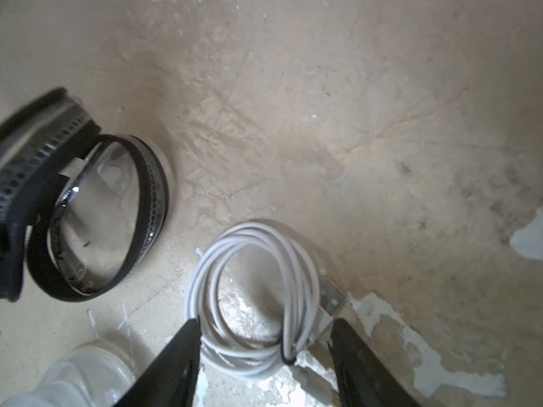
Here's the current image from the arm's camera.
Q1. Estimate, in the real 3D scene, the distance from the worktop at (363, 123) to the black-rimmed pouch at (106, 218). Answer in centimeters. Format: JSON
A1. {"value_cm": 16}

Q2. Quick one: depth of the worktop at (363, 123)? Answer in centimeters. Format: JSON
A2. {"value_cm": 11}

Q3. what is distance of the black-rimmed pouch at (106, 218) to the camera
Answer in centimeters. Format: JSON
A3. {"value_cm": 15}

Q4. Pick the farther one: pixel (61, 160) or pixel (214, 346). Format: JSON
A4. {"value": "pixel (214, 346)"}

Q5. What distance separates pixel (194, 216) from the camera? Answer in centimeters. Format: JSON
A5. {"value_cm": 13}

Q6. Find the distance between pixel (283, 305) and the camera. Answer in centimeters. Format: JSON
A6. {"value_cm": 12}

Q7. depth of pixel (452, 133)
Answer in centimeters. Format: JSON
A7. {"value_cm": 11}

